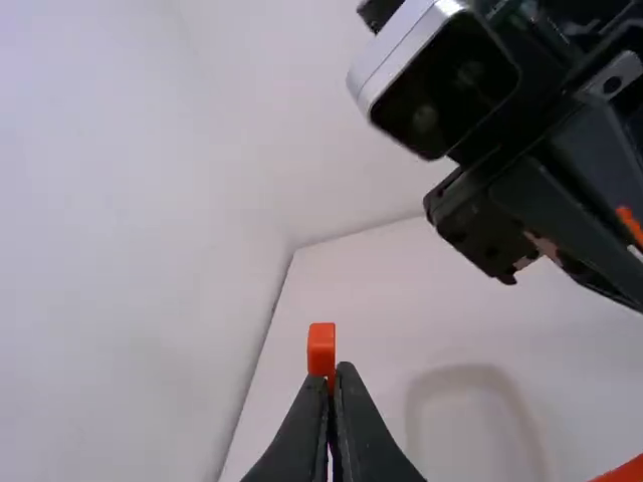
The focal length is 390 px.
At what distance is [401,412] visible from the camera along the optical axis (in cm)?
49.9

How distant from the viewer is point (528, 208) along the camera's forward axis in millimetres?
131

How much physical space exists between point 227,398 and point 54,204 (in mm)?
364

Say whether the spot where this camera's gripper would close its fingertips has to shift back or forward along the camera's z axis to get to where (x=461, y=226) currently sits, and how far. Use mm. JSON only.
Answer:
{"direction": "forward", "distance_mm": 63}

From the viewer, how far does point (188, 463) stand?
1.609 feet

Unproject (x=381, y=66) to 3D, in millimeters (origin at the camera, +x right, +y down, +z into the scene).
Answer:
(15, -54, 118)

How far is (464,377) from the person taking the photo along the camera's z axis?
1.667 feet

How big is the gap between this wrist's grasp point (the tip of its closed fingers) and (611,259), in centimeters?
8.5

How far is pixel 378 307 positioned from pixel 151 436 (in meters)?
0.41

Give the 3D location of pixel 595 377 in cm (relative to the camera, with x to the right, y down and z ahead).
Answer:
(30.7, 15.3, 44.9)

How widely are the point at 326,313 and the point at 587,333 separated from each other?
420 millimetres

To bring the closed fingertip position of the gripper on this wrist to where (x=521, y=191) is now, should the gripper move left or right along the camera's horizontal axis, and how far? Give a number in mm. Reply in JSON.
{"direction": "right", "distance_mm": 65}

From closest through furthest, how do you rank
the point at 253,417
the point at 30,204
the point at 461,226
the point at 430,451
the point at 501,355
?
the point at 461,226 → the point at 30,204 → the point at 430,451 → the point at 501,355 → the point at 253,417

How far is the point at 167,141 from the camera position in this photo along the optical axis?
638 millimetres

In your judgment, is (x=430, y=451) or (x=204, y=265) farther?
(x=204, y=265)

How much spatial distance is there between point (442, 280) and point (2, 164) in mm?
631

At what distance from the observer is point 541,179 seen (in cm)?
13.0

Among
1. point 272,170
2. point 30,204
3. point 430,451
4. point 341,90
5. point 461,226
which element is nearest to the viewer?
point 461,226

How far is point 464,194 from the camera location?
154 millimetres

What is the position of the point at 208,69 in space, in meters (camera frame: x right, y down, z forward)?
(-0.263, -0.379, 0.843)

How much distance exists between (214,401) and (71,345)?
0.24m

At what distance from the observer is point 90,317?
421 millimetres

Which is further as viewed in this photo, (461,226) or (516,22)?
(461,226)

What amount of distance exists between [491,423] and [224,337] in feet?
1.35

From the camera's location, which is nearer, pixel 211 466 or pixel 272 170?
pixel 211 466

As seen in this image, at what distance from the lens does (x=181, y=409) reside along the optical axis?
0.51m

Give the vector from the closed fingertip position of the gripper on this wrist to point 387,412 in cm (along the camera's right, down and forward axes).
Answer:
(7.4, 18.4, 41.5)
